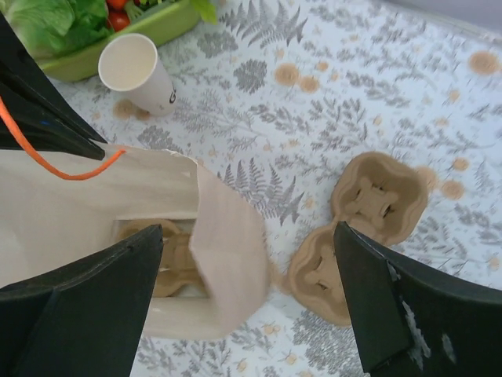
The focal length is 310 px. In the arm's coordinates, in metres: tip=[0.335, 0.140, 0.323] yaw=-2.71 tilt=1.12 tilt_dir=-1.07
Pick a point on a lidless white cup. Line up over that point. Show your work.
Lidless white cup: at (137, 71)
Where the gripper would land: (283, 256)
Offset right in the image ≈ -0.214 m
Offset up in the image ≈ 0.279 m
Image right, in the arm's axes = (cos(yaw), sin(yaw)) = (cos(-2.71), sin(-2.71)) = (-0.908, -0.418)
Image up, in the arm's axes = (-sin(yaw), cos(yaw)) = (0.418, -0.908)
Move = offset right × image right + offset up × image up = -0.214 × (-0.908, -0.418) + 0.279 × (0.418, -0.908) = (0.311, -0.164) m
Goal = tip + move = (0.335, 0.140) + (0.311, -0.164) = (0.646, -0.024) m
Length of the move = √(0.311² + (-0.164)²) = 0.352 m
Lined up already (within 0.02 m)? 0.352 ≥ 0.02, so no
